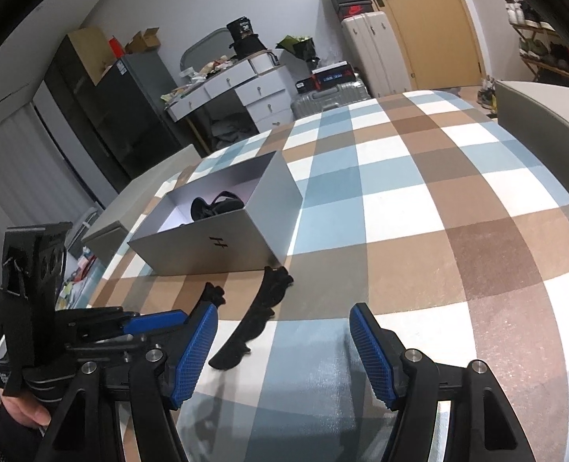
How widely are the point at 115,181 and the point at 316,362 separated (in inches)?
120.79

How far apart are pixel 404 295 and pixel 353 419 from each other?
8.0 centimetres

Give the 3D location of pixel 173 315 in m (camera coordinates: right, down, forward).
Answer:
(-0.094, 0.070, 0.180)

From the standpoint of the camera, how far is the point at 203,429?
0.372 ft

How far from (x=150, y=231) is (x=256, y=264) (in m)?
0.16

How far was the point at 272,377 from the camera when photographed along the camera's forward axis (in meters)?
0.13

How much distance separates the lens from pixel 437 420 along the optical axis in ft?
0.24

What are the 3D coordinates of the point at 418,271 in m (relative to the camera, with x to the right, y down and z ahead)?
(0.088, 0.026, 0.141)

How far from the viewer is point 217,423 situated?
0.12 metres

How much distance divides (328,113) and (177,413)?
54.5 centimetres

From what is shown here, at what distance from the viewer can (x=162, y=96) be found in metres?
1.67

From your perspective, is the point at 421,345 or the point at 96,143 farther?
the point at 96,143

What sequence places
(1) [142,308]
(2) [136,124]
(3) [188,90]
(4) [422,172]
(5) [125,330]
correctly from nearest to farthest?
1. (5) [125,330]
2. (4) [422,172]
3. (1) [142,308]
4. (3) [188,90]
5. (2) [136,124]

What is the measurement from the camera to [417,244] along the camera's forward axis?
156 mm

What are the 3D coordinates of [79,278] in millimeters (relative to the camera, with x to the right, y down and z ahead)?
(-874, 187, 746)

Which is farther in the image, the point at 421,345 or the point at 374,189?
the point at 374,189

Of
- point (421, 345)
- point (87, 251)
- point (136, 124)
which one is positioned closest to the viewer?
point (421, 345)

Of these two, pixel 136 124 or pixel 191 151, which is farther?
pixel 136 124

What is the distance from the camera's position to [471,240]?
0.443 ft

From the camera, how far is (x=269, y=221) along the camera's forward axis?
189mm

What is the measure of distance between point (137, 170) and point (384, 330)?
2.67 metres

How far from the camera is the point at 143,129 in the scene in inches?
69.49

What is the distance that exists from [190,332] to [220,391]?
0.08 meters
